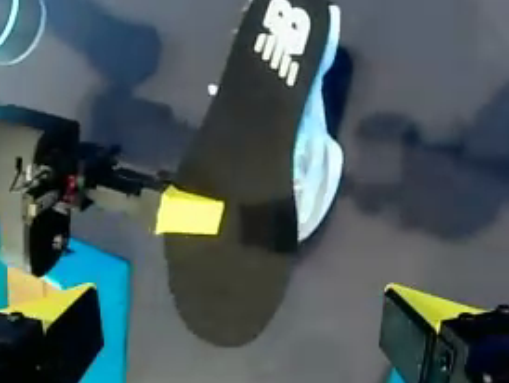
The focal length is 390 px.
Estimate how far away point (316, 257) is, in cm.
45.2
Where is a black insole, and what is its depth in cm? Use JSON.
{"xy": [231, 274], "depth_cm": 24.6}
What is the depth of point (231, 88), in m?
0.243
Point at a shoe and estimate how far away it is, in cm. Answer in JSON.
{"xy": [316, 170], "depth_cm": 40.0}
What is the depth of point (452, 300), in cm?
38.0
